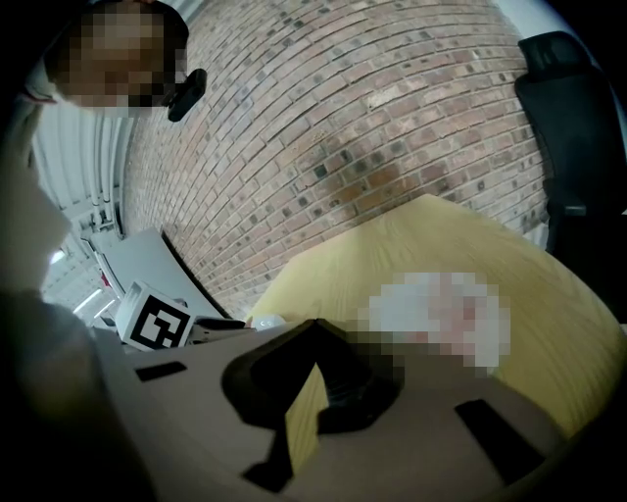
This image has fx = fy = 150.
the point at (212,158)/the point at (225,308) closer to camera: the point at (212,158)
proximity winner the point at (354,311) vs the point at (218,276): the point at (354,311)
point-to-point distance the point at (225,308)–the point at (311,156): 54.6 in
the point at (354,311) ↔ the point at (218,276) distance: 42.9 in
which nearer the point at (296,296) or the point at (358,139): the point at (296,296)
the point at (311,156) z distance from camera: 19.0 in
